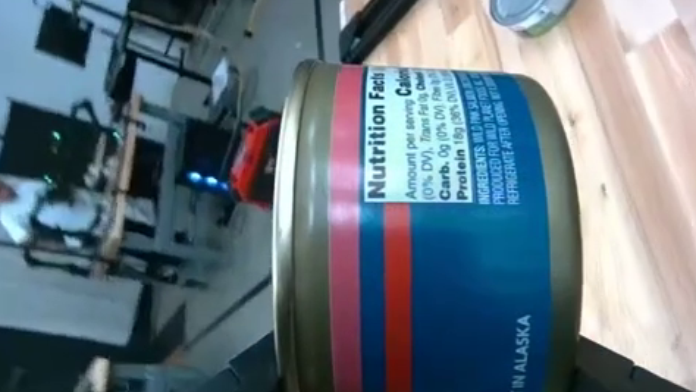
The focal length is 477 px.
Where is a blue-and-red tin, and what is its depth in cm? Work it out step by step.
Location: (429, 259)
Edge pixels: (273, 262), (580, 262)
Size in the image = 580 - 273 = 307 px
Physical size ~ 4.6 cm
Distance = focal length * physical size / size in the image = 477 * 4.6 / 307 = 7.1 cm
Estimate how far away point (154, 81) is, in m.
4.381
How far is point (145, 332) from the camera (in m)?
4.159
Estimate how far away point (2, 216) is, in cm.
332.9
